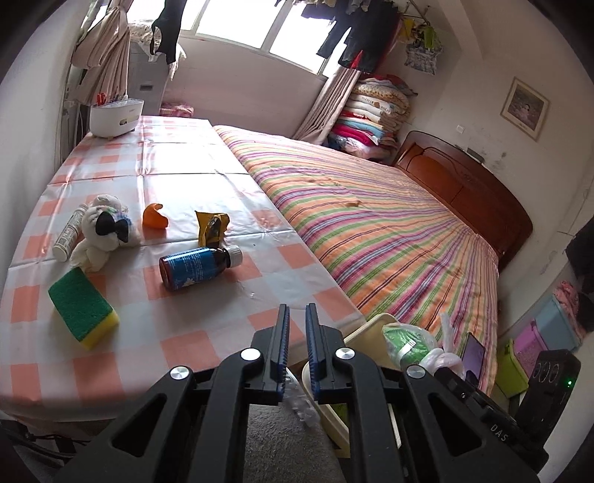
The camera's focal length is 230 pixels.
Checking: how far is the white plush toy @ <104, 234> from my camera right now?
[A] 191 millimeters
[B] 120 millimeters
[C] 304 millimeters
[A] 191 millimeters
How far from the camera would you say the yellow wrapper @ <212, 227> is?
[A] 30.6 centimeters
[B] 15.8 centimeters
[A] 30.6 centimeters
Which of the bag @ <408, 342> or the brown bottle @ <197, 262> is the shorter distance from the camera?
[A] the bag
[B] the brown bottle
[A] the bag
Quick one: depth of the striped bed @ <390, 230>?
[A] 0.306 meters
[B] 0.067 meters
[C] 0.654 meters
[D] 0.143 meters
[C] 0.654 meters
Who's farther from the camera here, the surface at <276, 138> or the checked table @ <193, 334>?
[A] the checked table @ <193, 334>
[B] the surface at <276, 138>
[B] the surface at <276, 138>
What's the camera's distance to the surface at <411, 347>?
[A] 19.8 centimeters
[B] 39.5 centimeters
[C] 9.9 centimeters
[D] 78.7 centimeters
[A] 19.8 centimeters
